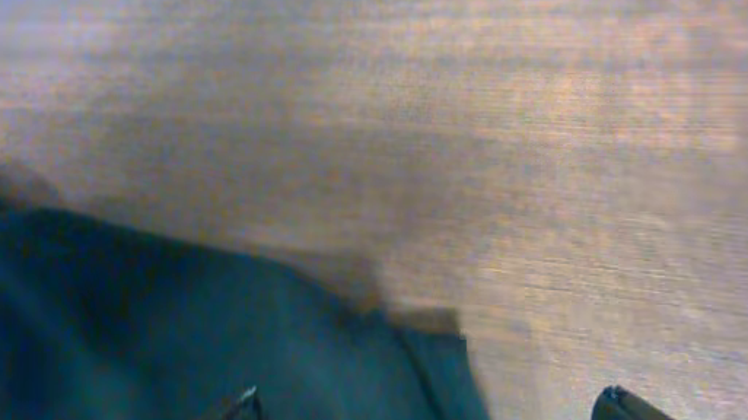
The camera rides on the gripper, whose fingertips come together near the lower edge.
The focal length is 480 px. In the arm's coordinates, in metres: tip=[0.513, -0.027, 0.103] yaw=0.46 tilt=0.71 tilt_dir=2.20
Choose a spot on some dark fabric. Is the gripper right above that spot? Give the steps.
Dark fabric: at (129, 323)
Where the gripper would land: (465, 390)
Gap right in the image ≈ -0.164 m
Gap up in the image ≈ 0.029 m
Image right, in the arm's axes = (cos(yaw), sin(yaw)) = (cos(0.46), sin(0.46)) = (0.896, 0.444)
Image up, in the arm's axes = (-sin(yaw), cos(yaw)) = (-0.444, 0.896)
Move = gap right · image right + gap up · image up = -0.164 · (0.896, 0.444) + 0.029 · (-0.444, 0.896) = (-0.160, -0.047) m
Goal = tip + move = (0.513, -0.027) + (-0.160, -0.047) = (0.353, -0.074) m
Length of the move = √((-0.160)² + (-0.047)²) = 0.167 m
Lined up (within 0.02 m)? 0.167 ≥ 0.02, so no
